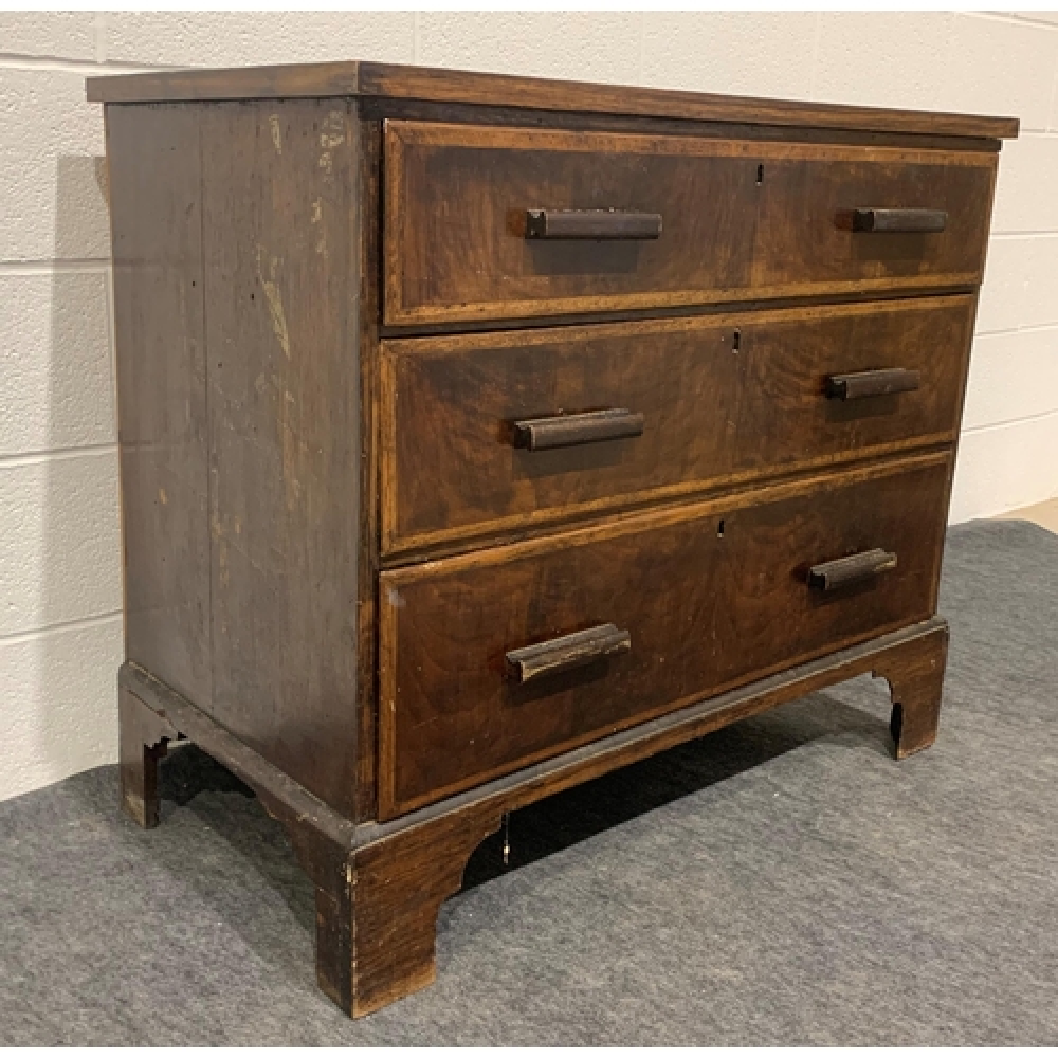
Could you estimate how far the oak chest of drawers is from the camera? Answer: 7.3 ft
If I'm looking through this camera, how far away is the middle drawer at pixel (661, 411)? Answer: 7.8 ft
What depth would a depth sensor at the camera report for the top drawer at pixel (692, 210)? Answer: 7.7 ft
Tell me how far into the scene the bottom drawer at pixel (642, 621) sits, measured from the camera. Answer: 8.1 ft
